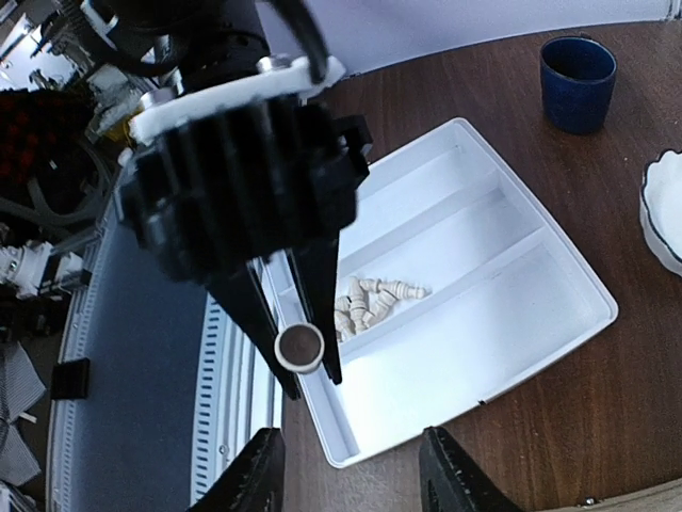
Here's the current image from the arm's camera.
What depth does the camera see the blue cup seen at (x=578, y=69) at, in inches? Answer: 13.1 inches
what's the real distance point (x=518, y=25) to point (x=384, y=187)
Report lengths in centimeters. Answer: 38.3 centimeters
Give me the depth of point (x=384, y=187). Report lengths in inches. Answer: 16.4 inches
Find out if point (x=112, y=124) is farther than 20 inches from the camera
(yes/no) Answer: Yes
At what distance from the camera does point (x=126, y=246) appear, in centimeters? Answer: 60.0 centimeters
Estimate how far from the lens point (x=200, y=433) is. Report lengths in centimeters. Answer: 37.2 centimeters
